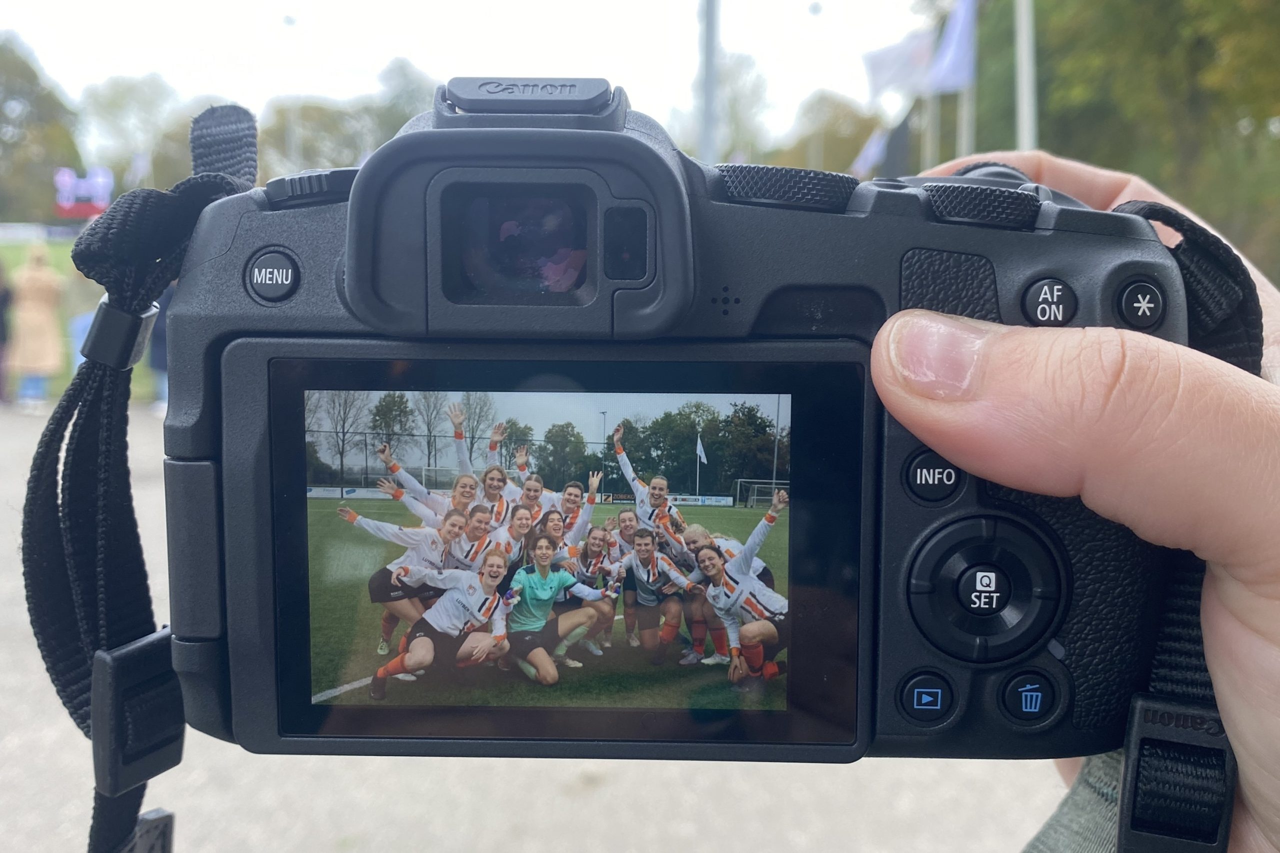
**Roughly how far is the photo on camera screen seen at (x=551, y=547) from the rear control dial seen at (x=984, y=588) in the actual scene? Use centimeters.**
5.7 cm.

**Range to the photo on camera screen? Use centimeters.**
15.0 cm.

**what's the real distance the spot at (x=633, y=172) to the spot at (x=600, y=253)
Use centimeters.**
1.1 cm.

**What depth would a depth sensor at the camera report for the rear control dial seen at (x=984, y=588)? Use centimeters.**
15.2 cm.

